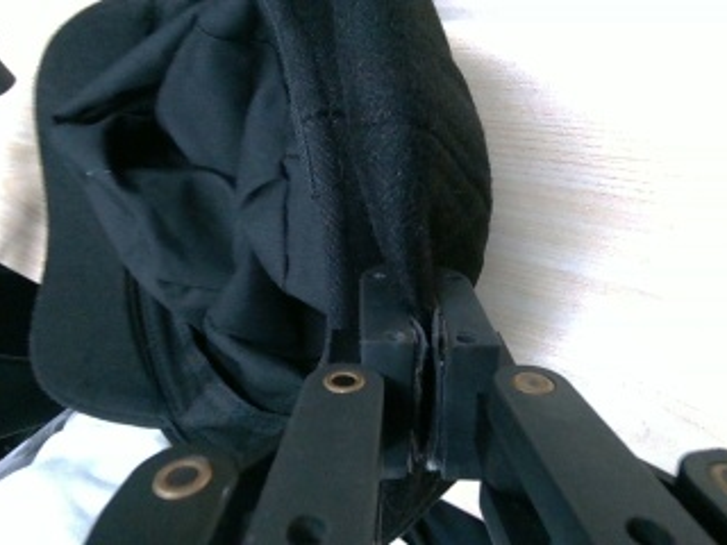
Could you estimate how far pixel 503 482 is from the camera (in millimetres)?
72

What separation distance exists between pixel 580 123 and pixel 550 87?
0.016 m

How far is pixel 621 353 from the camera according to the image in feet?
0.549

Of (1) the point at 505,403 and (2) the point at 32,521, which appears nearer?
(1) the point at 505,403

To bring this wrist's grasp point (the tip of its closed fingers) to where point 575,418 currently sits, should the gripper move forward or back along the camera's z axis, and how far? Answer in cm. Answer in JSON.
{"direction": "back", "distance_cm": 4.9}

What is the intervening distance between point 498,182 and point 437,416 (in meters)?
0.121

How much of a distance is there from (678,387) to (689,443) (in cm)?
1.9

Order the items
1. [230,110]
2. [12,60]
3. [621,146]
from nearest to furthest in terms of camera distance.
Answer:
[621,146] → [230,110] → [12,60]

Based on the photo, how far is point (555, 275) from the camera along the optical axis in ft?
0.577

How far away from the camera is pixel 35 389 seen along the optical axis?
51.8cm

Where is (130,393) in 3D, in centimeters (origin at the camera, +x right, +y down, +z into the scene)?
(-11.5, 6.0, 24.5)

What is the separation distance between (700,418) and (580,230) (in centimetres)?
7.1

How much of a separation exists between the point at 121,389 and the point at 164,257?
8.4 centimetres

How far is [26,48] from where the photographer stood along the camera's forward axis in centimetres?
35.0

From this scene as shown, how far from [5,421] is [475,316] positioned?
578 millimetres

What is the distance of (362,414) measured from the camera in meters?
0.066

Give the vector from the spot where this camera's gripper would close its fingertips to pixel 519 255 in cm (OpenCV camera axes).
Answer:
(4.8, -1.3, 7.0)

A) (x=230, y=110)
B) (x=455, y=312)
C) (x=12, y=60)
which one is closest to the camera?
(x=455, y=312)

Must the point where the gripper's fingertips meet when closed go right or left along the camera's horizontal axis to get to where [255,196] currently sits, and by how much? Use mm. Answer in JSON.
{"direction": "left", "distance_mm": 50}

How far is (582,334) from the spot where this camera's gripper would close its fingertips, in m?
0.092

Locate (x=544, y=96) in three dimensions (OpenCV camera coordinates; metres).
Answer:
(0.063, -0.061, 0.170)

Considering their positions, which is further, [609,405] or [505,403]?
[609,405]

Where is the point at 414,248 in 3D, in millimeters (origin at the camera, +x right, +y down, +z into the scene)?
(9, -4, 88)

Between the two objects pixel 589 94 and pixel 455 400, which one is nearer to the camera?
pixel 455 400

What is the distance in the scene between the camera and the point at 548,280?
0.177 m

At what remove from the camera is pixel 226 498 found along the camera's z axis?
0.175 feet

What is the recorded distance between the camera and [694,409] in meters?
0.158
